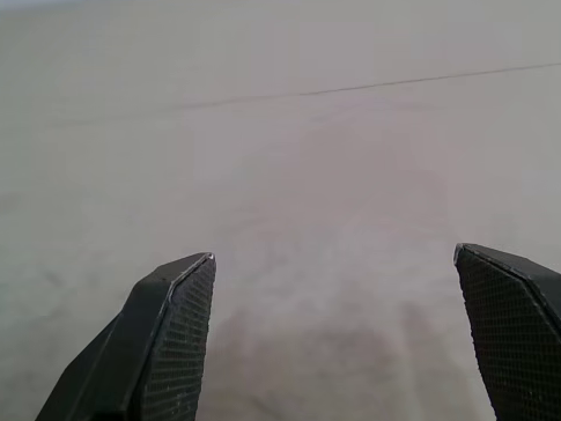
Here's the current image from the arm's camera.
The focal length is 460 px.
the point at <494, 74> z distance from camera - 26.5 cm
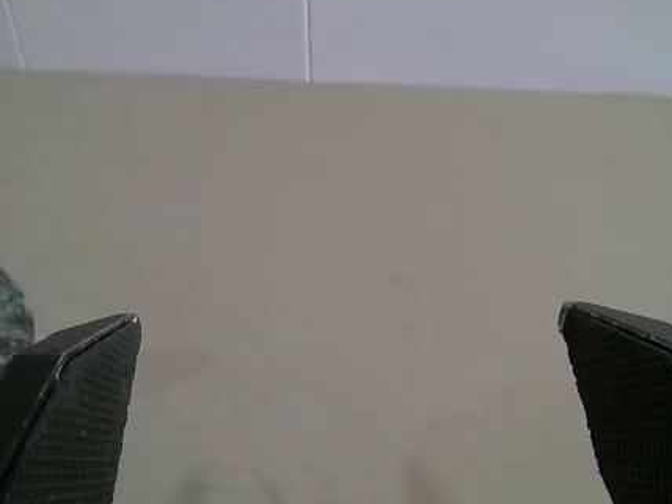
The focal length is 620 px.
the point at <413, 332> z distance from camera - 29.5 cm
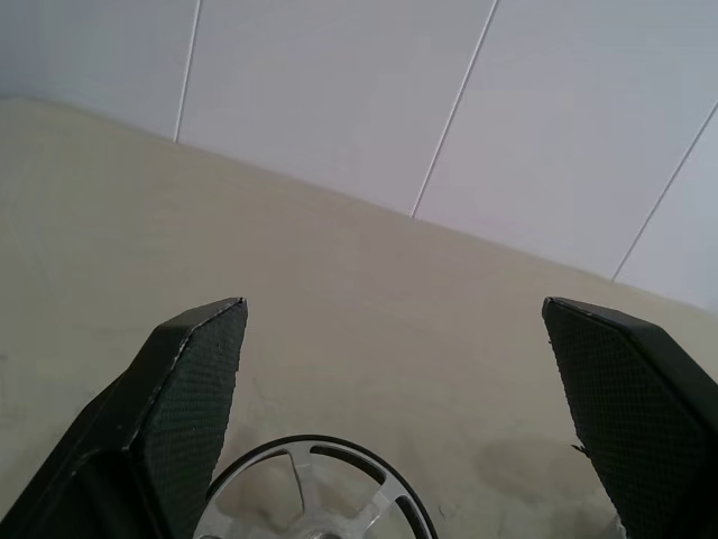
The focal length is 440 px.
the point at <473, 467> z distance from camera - 22.3 cm
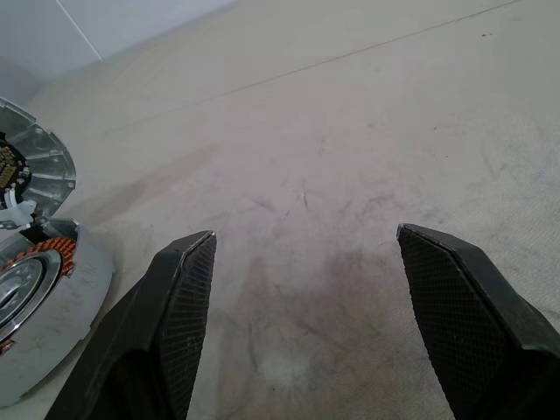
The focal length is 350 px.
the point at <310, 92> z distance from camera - 23.3 cm
